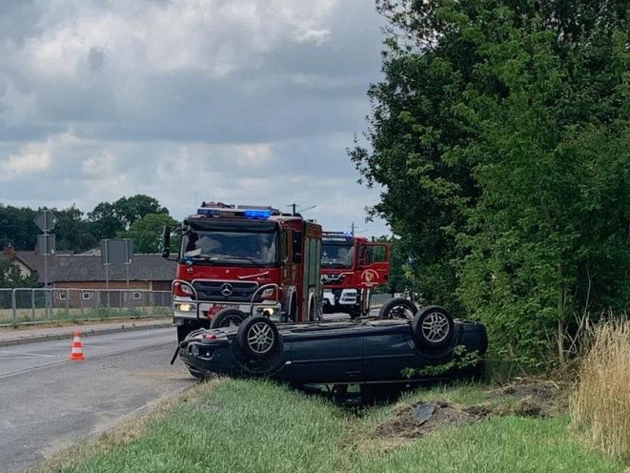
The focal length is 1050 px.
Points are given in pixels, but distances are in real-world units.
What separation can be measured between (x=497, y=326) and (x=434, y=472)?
696cm

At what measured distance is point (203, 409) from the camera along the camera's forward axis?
37.8 feet

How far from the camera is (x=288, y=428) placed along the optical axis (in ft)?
34.9

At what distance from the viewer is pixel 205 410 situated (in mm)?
11453

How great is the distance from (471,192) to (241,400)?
1117 cm

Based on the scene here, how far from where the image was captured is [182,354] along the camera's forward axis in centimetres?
1524

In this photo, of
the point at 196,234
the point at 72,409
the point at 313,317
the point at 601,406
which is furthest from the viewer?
the point at 313,317

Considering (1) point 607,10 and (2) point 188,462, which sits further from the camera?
(1) point 607,10

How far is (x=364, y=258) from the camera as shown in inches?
1502

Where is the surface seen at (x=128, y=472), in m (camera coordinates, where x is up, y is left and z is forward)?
(-1.74, 1.38, 7.81)

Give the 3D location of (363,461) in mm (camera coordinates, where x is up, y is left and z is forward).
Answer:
(-1940, -420, 9077)

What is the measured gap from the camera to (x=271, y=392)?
13355mm

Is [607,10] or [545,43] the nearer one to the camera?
[545,43]

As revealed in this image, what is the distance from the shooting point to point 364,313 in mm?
38336

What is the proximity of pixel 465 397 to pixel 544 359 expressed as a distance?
1911mm

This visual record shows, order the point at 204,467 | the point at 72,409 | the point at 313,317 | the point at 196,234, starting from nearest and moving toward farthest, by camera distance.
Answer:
the point at 204,467 → the point at 72,409 → the point at 196,234 → the point at 313,317

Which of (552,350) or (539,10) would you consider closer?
(552,350)

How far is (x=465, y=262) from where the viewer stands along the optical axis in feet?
52.3

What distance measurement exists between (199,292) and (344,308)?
16.9 m

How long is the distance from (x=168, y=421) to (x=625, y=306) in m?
7.23

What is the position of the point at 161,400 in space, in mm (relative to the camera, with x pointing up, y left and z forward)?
(-2323, 2179, 15028)

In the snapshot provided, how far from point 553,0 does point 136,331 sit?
19779 millimetres

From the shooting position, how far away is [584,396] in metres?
10.4
